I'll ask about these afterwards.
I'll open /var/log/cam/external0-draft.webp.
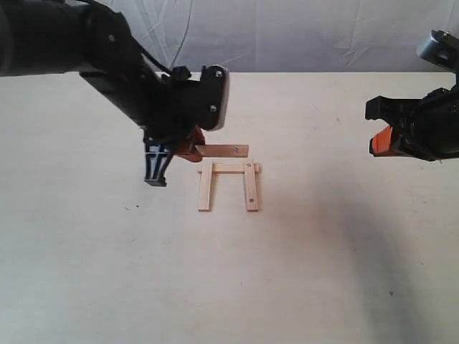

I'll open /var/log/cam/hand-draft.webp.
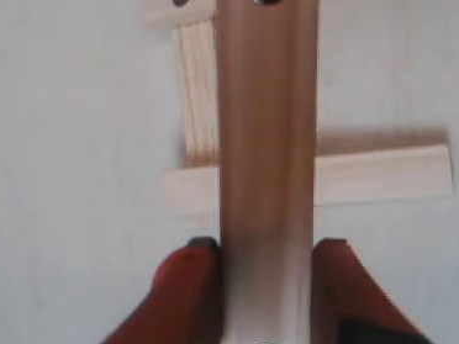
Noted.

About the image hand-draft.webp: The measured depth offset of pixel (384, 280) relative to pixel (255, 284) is 12.7 cm.
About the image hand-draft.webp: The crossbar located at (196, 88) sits 24.1 cm from the camera.
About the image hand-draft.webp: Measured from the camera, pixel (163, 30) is 25.2 cm away.
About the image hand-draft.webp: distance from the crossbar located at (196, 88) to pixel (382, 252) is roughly 9.5 cm
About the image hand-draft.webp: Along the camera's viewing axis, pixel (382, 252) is 22.3 cm out.
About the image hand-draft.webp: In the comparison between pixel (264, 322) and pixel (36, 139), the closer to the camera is pixel (264, 322).
